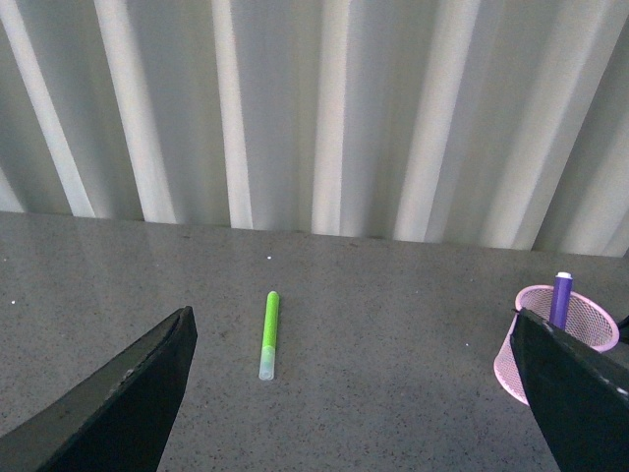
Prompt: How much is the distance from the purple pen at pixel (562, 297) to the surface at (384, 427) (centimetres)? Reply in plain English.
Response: The purple pen at pixel (562, 297) and the surface at (384, 427) are 22.3 centimetres apart.

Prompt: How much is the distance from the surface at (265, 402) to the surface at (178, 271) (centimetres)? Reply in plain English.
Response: The surface at (265, 402) and the surface at (178, 271) are 27.0 centimetres apart.

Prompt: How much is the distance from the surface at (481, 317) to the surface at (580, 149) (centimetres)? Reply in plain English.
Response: The surface at (481, 317) and the surface at (580, 149) are 33.2 centimetres apart.

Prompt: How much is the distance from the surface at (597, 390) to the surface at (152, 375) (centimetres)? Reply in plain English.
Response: The surface at (597, 390) and the surface at (152, 375) are 8.5 centimetres apart.

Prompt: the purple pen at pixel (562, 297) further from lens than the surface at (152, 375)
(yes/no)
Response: Yes

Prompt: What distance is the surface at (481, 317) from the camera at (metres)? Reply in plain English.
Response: The surface at (481, 317) lies at roughly 0.530 metres from the camera.

